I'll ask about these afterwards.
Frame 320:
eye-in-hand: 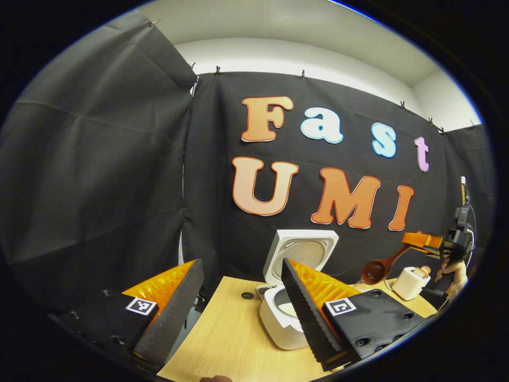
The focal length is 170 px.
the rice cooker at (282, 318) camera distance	33.8 cm
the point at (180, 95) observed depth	74.2 cm
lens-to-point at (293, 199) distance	81.5 cm
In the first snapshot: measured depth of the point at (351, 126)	76.9 cm
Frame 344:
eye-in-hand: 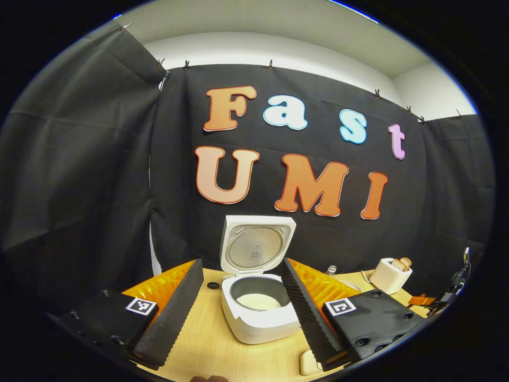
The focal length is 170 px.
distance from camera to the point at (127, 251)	62.6 cm
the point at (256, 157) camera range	80.4 cm
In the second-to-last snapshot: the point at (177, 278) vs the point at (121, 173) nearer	The point at (177, 278)
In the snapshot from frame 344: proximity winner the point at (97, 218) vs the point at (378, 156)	The point at (97, 218)
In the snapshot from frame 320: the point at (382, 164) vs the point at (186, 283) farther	The point at (382, 164)
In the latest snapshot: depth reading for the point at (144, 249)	77.9 cm
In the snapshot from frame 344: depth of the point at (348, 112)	77.5 cm
